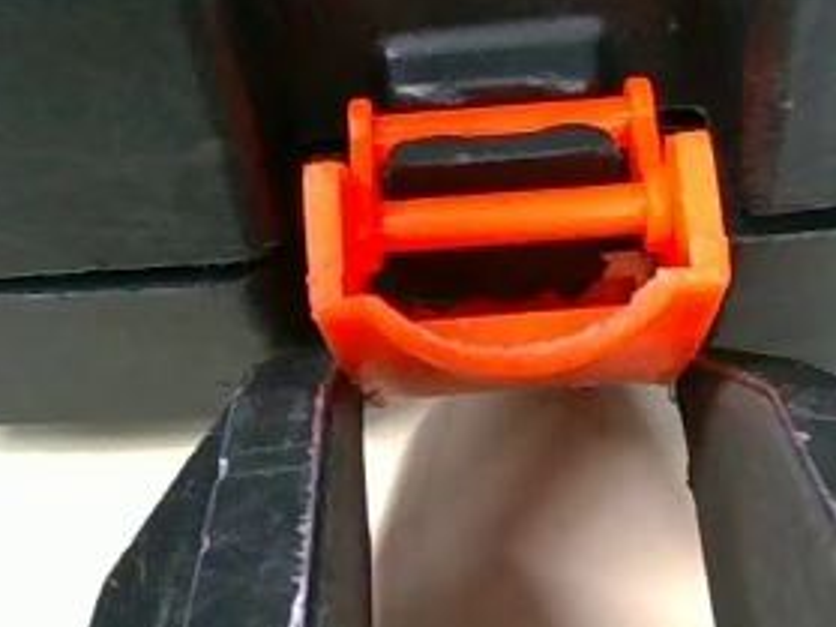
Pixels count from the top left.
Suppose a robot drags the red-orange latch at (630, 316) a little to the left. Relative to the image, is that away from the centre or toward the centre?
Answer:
Toward the centre.
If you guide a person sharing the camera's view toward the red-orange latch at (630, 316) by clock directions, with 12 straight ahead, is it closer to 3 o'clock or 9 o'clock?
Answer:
3 o'clock.
